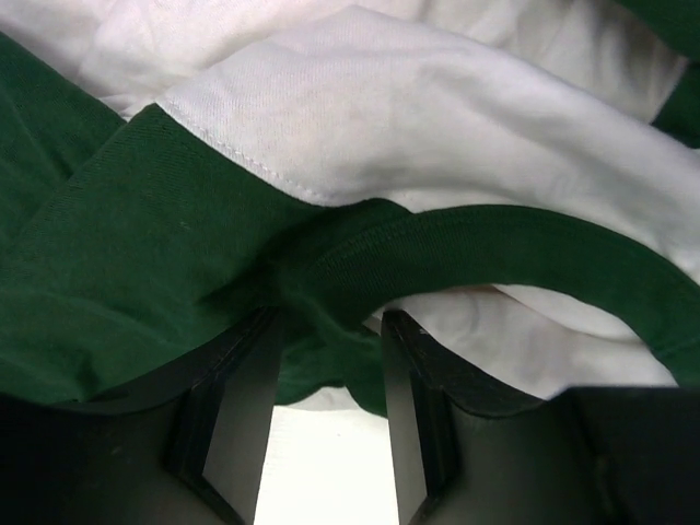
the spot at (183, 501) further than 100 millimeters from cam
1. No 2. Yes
1

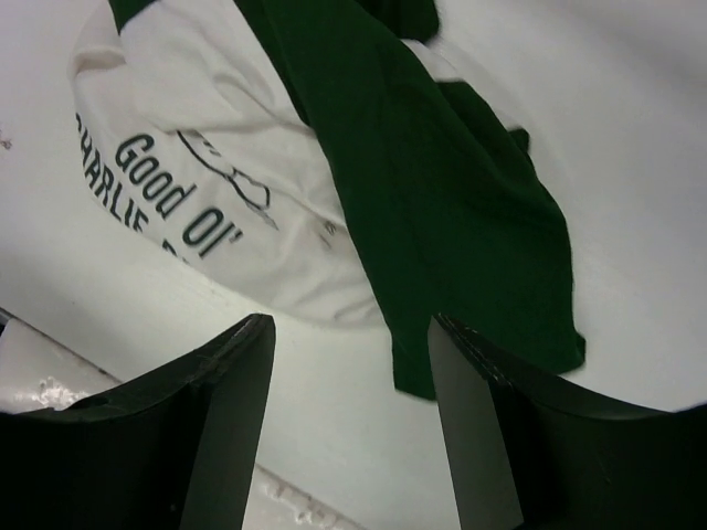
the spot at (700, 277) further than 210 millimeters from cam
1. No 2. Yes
2

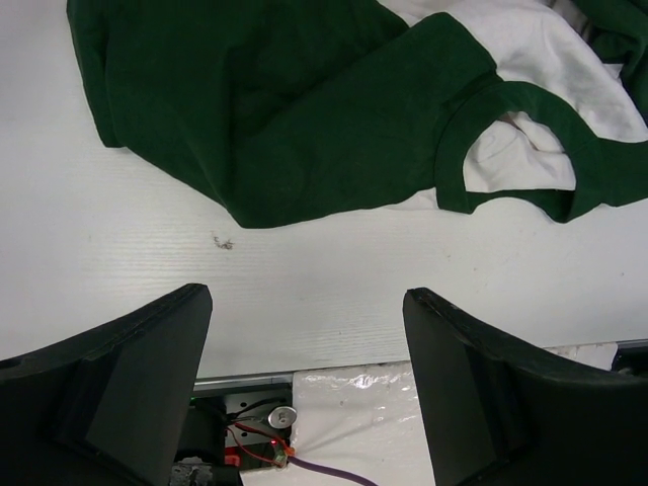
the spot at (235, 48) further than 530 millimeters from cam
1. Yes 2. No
2

